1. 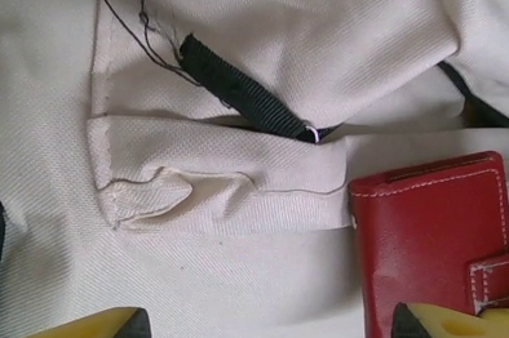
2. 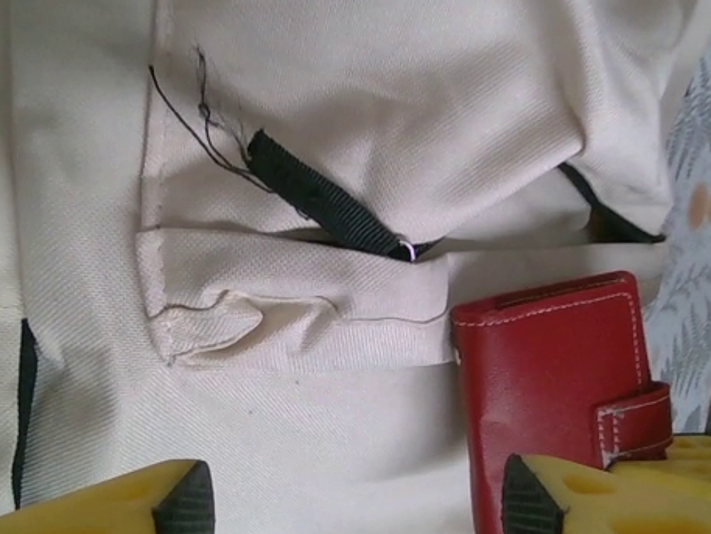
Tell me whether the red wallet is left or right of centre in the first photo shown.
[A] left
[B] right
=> B
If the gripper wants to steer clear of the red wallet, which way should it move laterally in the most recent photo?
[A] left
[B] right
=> A
